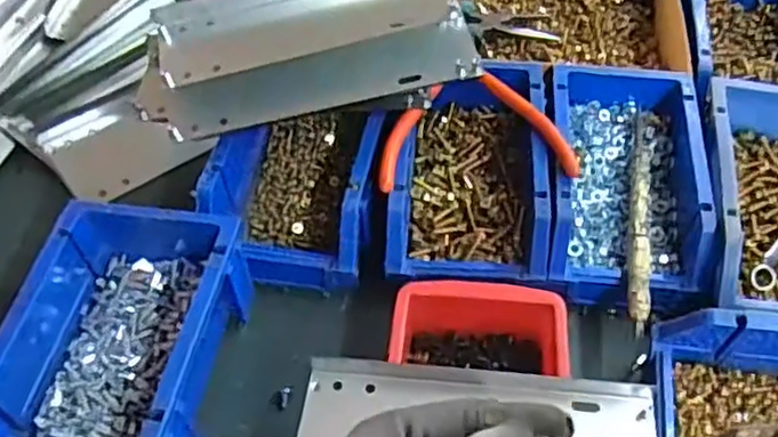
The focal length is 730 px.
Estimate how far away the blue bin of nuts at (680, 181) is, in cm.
49.8
